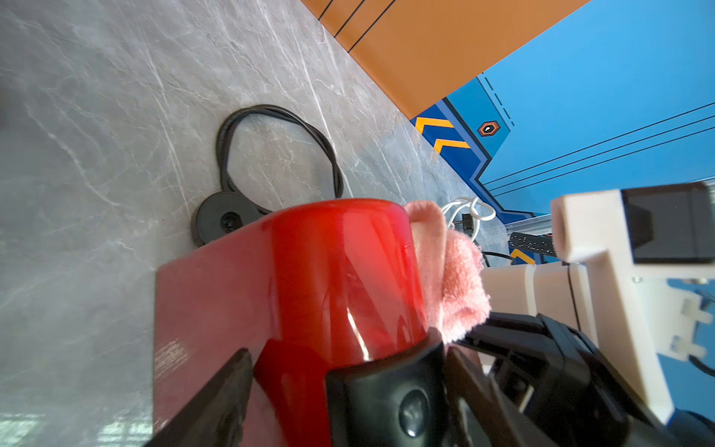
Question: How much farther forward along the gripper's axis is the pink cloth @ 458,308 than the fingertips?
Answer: Still 30 millimetres.

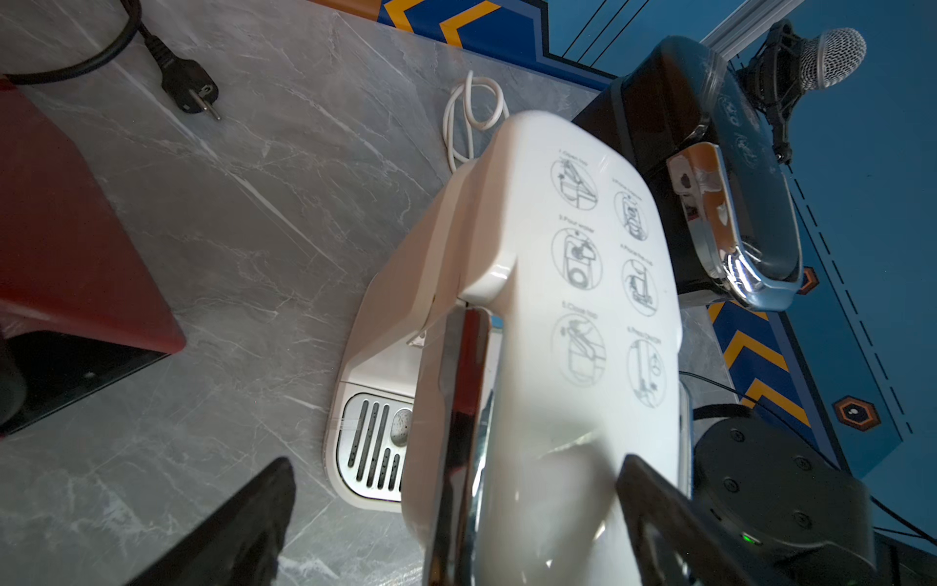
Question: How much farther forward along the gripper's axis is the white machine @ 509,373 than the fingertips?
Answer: Still 14 millimetres.

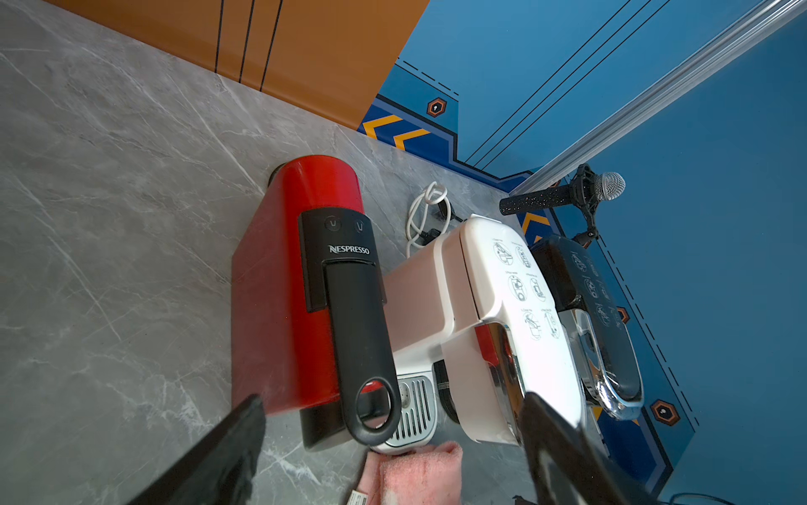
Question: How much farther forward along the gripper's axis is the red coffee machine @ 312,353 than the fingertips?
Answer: Still 74 millimetres.

